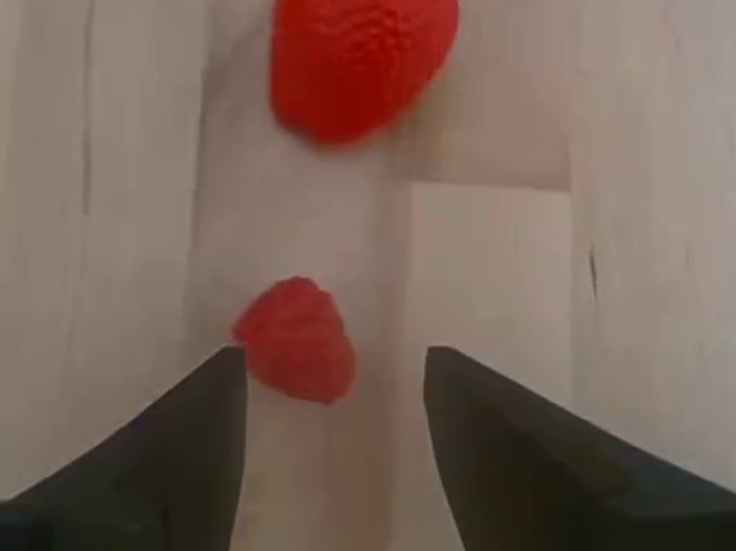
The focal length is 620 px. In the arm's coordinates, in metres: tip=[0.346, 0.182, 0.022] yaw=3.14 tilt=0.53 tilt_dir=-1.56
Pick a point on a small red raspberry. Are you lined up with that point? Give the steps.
Small red raspberry: pixel (296, 337)
Spot straight below the gripper: (338, 366)
Gap right in the image ≈ -0.009 m
Gap up in the image ≈ 0.006 m
Image right, in the arm's axes = (cos(yaw), sin(yaw)) = (cos(3.14), sin(3.14)) = (-1.000, 0.002)
Image up, in the arm's axes = (-sin(yaw), cos(yaw)) = (-0.002, -1.000)
Move = gap right × image right + gap up × image up = -0.009 × (-1.000, 0.002) + 0.006 × (-0.002, -1.000) = (0.009, -0.006) m
Target = tip + move = (0.346, 0.182) + (0.009, -0.006) = (0.355, 0.176) m
Length of the move = √(0.009² + (-0.006)²) = 0.011 m
Lined up (within 0.02 m)? 0.011 < 0.02, so yes
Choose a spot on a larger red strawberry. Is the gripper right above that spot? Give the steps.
Larger red strawberry: pixel (362, 33)
Spot straight below the gripper: (338, 366)
Gap right in the image ≈ 0.005 m
Gap up in the image ≈ 0.066 m
Image right, in the arm's axes = (cos(yaw), sin(yaw)) = (cos(3.14), sin(3.14)) = (-1.000, 0.002)
Image up, in the arm's axes = (-sin(yaw), cos(yaw)) = (-0.002, -1.000)
Move = gap right × image right + gap up × image up = 0.005 × (-1.000, 0.002) + 0.066 × (-0.002, -1.000) = (-0.005, -0.066) m
Target = tip + move = (0.346, 0.182) + (-0.005, -0.066) = (0.341, 0.116) m
Length of the move = √((-0.005)² + (-0.066)²) = 0.066 m
Lined up (within 0.02 m)? 0.066 ≥ 0.02, so no
